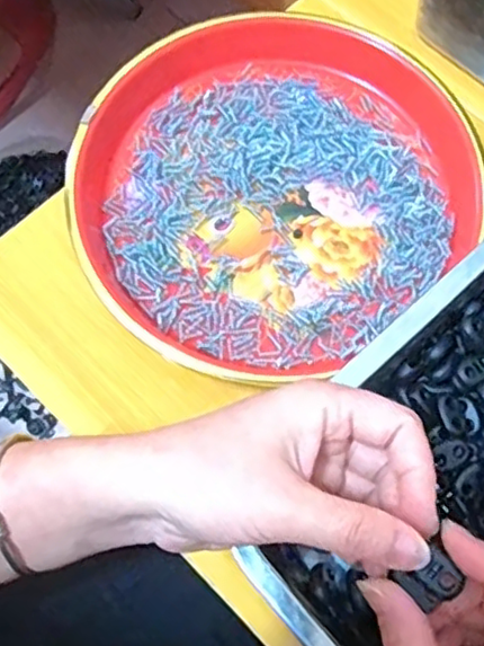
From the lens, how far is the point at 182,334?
36.1 centimetres

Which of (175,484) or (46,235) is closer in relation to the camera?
(175,484)

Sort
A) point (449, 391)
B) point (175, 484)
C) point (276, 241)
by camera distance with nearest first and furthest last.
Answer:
point (175, 484) → point (449, 391) → point (276, 241)

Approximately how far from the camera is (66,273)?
1.257 ft

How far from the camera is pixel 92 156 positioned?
387 millimetres

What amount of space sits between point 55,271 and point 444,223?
0.716ft

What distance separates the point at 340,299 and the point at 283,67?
162 mm

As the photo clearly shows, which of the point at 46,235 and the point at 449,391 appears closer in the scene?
the point at 449,391

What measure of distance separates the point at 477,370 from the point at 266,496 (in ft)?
0.498

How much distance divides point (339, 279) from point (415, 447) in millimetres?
140

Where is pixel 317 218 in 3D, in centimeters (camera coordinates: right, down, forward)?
(4.3, -6.0, 39.1)

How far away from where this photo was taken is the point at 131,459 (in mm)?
256

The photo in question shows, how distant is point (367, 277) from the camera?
0.375m

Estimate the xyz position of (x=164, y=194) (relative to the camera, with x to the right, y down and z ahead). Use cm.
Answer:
(-4.4, -7.3, 39.3)

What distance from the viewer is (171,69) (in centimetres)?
41.1

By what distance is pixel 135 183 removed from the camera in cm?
39.5

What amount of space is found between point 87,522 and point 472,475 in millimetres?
180

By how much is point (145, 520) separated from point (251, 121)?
0.811ft

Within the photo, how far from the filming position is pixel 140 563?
394 millimetres

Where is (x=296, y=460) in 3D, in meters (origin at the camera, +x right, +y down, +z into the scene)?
(0.020, 0.051, 0.257)

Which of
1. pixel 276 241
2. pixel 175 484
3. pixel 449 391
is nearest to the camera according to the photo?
pixel 175 484

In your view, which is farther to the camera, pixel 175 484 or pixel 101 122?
pixel 101 122

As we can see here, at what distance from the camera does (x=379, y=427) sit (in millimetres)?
262
